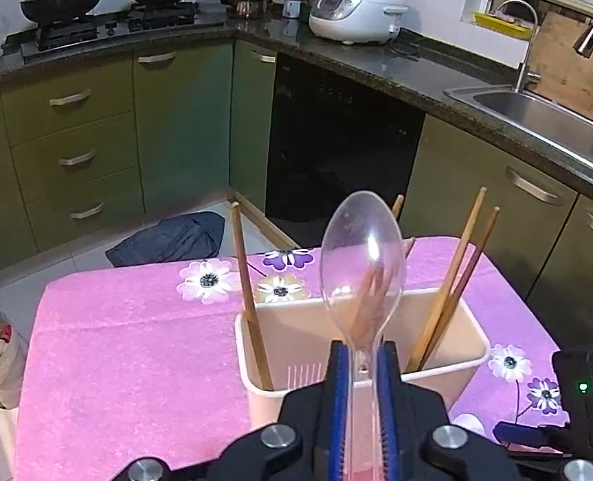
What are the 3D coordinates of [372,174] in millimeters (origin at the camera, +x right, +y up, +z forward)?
(205, 182, 1137)

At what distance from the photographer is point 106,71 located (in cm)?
122.8

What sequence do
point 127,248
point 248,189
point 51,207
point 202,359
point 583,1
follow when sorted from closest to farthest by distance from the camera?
point 202,359 → point 583,1 → point 51,207 → point 127,248 → point 248,189

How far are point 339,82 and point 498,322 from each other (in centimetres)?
86.2

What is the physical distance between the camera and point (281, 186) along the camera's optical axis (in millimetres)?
1533

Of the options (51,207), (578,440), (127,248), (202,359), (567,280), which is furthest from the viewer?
(127,248)

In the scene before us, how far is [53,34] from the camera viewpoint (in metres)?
1.203

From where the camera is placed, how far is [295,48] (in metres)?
1.210

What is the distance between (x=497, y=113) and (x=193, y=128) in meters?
1.137

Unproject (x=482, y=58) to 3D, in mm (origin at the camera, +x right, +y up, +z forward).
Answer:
(628, 649, 1280)

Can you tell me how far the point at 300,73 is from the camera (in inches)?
48.42

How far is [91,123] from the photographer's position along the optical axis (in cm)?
129.5

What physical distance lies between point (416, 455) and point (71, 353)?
1.334ft

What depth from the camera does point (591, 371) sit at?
198 mm

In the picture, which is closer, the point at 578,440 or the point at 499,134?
the point at 578,440

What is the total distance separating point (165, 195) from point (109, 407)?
1.428 m

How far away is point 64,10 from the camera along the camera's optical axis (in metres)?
1.143

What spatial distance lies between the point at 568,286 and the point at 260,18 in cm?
155.6

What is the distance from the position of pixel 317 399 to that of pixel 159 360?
33.2cm

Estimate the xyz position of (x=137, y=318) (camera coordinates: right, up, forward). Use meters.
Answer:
(-0.173, -0.081, 0.428)

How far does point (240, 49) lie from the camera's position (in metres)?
1.449

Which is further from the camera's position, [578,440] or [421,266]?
[421,266]

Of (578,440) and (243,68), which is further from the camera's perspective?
(243,68)
